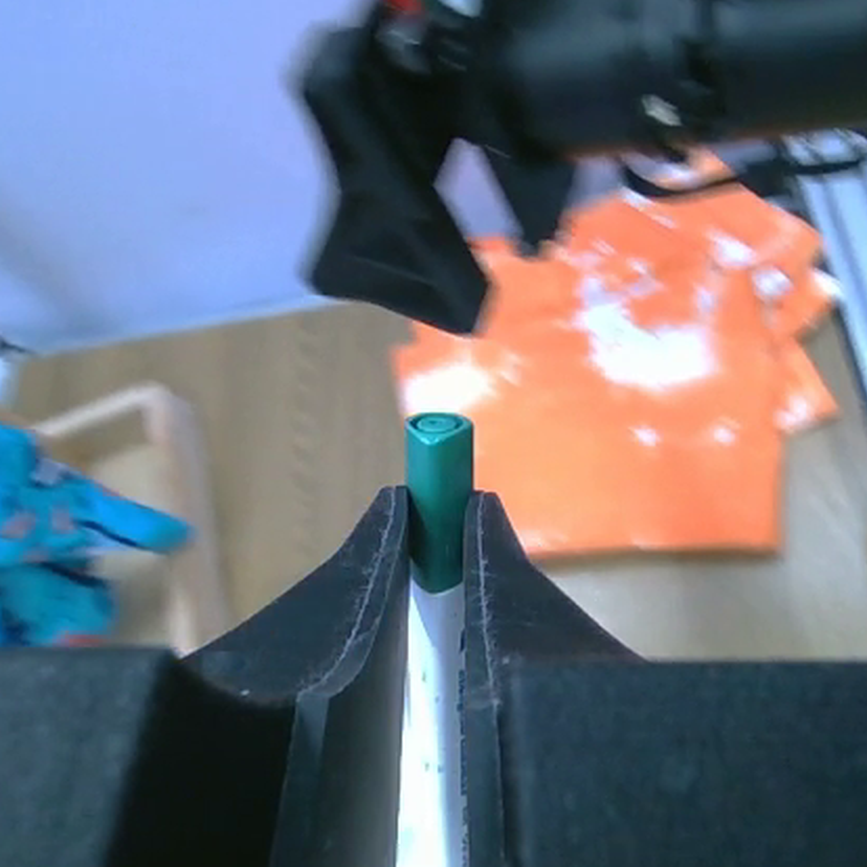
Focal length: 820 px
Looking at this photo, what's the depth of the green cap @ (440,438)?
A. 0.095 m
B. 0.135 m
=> B.
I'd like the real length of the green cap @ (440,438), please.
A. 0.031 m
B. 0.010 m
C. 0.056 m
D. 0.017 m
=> A.
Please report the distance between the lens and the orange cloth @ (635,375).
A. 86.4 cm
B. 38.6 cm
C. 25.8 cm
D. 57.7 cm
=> D.
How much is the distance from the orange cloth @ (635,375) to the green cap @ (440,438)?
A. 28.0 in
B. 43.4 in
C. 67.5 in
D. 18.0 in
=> D.
